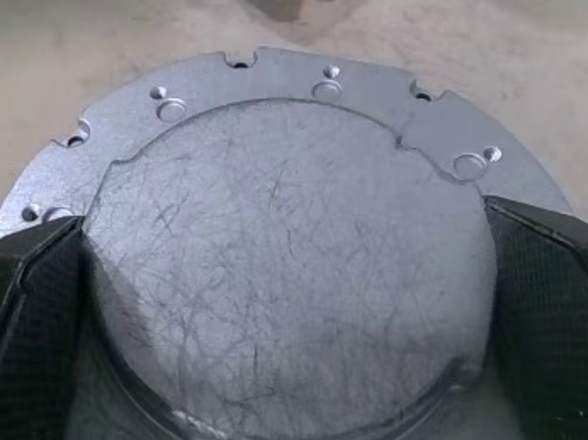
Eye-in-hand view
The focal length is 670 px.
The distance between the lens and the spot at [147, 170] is 99 millimeters.
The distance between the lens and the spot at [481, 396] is 91 millimeters.
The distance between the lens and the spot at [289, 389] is 86 millimeters.
